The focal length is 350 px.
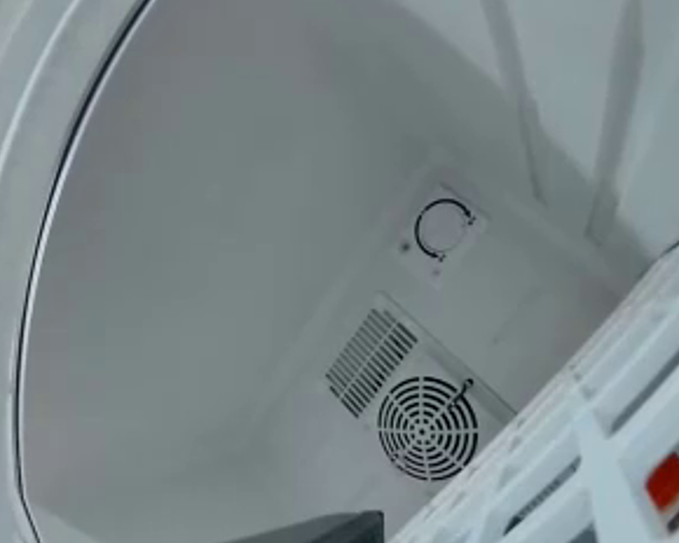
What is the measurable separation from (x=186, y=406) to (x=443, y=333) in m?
0.200

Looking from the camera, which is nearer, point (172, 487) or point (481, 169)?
point (481, 169)

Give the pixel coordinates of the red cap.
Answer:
[668,483]

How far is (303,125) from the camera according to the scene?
0.611ft

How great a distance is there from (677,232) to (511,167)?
0.324ft

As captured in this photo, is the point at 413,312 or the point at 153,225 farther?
the point at 413,312

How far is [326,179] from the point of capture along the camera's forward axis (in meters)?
0.221

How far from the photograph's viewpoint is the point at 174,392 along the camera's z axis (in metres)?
0.241

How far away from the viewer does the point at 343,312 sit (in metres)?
0.294

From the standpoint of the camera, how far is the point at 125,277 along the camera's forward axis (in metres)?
0.177

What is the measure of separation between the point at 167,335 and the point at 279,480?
19.2 centimetres

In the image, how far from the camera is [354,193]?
242 millimetres

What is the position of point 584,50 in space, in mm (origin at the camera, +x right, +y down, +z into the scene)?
(55, -58, 69)

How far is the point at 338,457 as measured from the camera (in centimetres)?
27.9

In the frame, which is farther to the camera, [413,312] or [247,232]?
[413,312]

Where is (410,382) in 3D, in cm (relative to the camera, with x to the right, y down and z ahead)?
(5.0, 8.1, 24.6)

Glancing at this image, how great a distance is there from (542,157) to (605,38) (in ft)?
0.274

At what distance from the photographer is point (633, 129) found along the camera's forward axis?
76 millimetres
